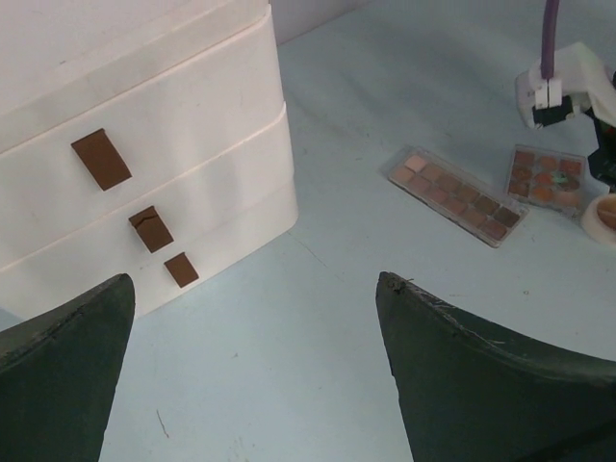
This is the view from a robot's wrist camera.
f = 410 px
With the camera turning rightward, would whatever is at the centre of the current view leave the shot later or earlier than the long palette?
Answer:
earlier
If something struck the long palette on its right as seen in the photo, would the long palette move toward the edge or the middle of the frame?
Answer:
the middle
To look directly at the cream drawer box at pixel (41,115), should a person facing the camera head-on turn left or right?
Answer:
right
